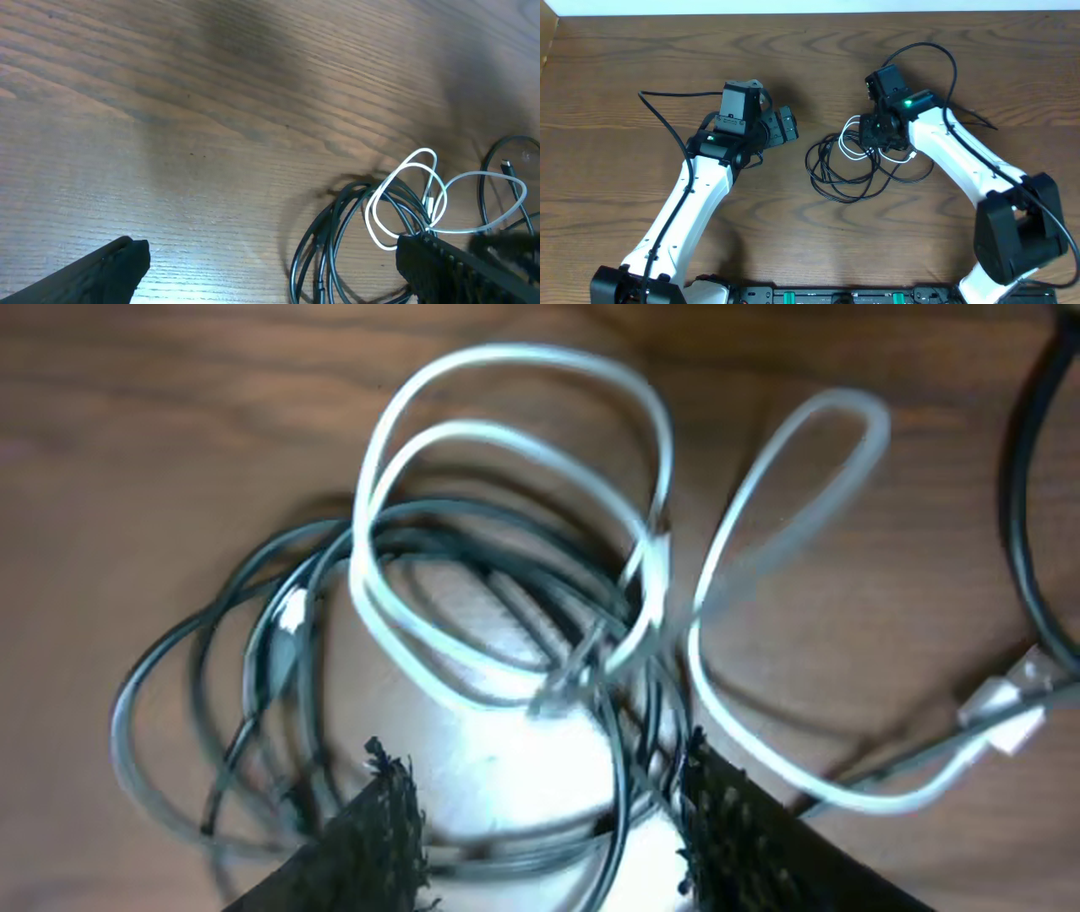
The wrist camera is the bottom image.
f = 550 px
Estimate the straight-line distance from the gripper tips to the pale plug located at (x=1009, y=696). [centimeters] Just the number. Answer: 14.2
